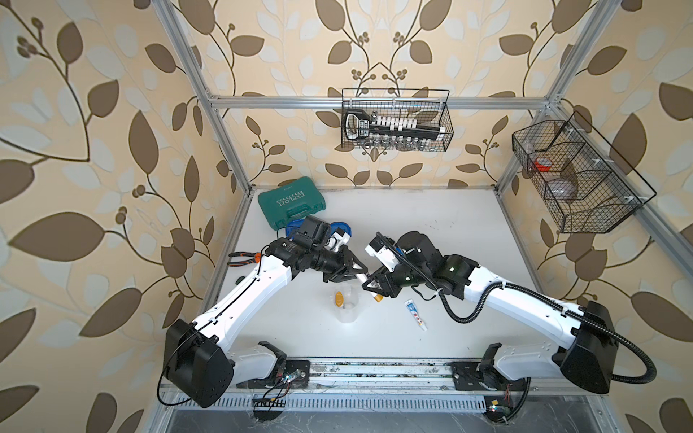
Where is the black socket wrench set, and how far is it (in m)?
(372, 127), 0.864 m
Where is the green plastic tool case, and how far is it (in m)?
(278, 206), 1.109 m
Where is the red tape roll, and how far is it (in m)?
(543, 163), 0.826 m
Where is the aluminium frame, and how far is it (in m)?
(215, 106), 0.955 m
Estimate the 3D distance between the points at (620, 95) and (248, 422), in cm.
129.6
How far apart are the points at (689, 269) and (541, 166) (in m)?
0.407
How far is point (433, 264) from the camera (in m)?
0.583
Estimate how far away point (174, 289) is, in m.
0.806
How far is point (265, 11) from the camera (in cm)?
75.6
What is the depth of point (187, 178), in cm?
84.9
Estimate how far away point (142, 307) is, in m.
0.672
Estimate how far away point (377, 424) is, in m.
0.692
